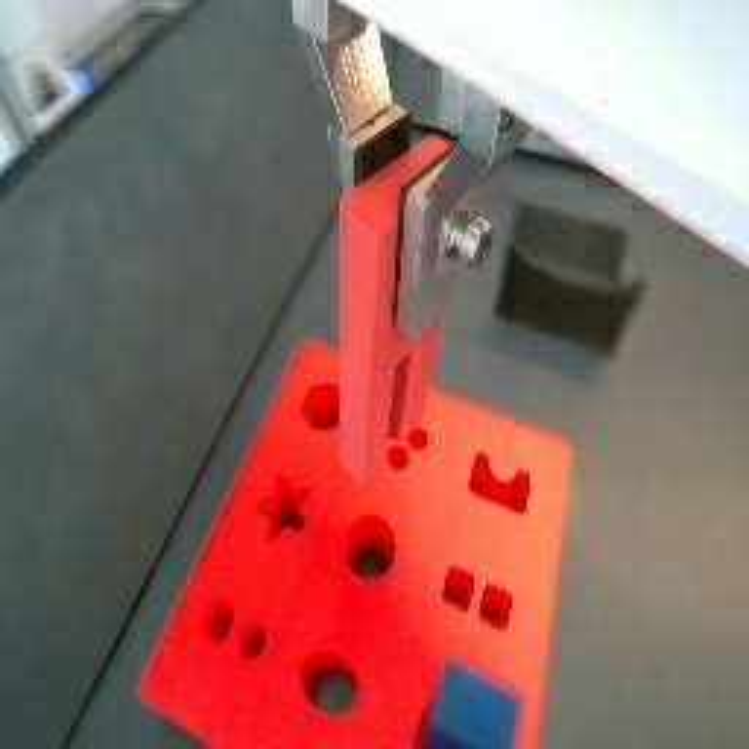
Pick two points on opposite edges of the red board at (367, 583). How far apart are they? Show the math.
Physical size ≈ 22.8 cm
Edge pixels: (216, 526), (547, 651)
Size in pixels = √((547 - 216)² + (651 - 526)²) = 354 px
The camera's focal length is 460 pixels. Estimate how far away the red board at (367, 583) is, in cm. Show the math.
Depth = focal length · physical size / size in pixels = 460 · 22.8 / 354 = 29.6 cm
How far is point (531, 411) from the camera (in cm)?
42.2
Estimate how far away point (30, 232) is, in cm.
33.2
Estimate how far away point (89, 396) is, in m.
0.344
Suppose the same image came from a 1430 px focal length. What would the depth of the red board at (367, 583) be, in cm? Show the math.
Depth = focal length · physical size / size in pixels = 1430 · 22.8 / 354 = 92.1 cm
